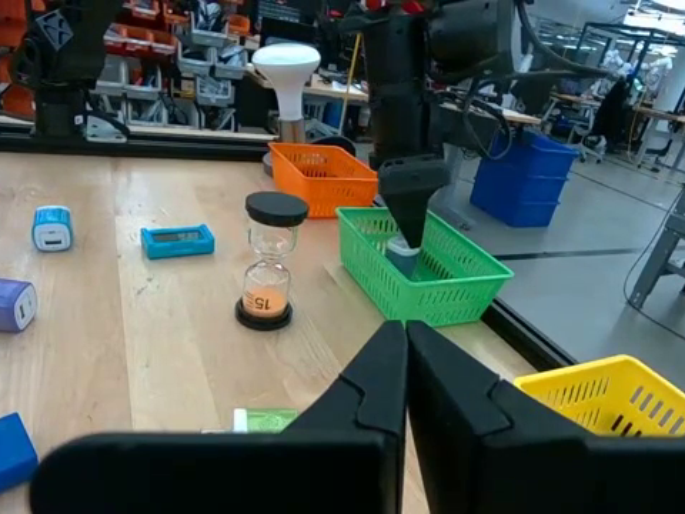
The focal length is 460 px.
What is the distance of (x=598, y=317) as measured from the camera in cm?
246.6

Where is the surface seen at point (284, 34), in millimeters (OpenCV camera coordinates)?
(-302, -1166, 2430)

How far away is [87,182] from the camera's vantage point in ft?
1.929

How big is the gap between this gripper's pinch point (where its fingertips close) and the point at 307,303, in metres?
0.320

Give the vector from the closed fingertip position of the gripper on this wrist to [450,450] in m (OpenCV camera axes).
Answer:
(0.002, 0.009, -0.041)

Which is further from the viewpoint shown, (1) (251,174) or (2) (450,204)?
(2) (450,204)

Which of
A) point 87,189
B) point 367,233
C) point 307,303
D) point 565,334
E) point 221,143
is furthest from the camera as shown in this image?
point 565,334

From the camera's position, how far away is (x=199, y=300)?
1.310ft

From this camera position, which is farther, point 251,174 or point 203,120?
point 203,120

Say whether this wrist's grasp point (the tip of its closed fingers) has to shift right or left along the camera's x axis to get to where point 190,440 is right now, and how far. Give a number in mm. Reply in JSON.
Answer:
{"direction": "left", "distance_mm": 25}

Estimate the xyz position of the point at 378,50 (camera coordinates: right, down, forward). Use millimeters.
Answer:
(31, -172, 384)

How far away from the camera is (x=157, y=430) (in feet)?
0.902

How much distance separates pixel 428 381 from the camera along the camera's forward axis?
0.079 m

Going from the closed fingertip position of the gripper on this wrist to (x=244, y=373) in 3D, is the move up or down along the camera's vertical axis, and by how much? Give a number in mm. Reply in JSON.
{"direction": "down", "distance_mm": 63}

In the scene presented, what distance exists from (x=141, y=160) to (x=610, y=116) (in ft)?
17.759

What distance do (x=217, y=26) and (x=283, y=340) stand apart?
2.301 m

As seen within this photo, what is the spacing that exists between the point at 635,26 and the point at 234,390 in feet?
18.928

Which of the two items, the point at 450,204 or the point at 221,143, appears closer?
the point at 221,143

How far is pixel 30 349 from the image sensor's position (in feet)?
1.041

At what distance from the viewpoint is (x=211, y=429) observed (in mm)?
282

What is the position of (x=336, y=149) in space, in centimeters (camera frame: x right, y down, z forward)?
(-1.0, -17.0, 73.1)

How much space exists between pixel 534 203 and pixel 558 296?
1125mm

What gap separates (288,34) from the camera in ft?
7.994

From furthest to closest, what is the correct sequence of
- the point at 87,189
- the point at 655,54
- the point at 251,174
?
the point at 655,54
the point at 251,174
the point at 87,189

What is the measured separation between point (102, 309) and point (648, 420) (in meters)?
0.400

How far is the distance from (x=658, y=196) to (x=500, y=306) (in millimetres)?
5278

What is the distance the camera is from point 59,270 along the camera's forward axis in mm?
407
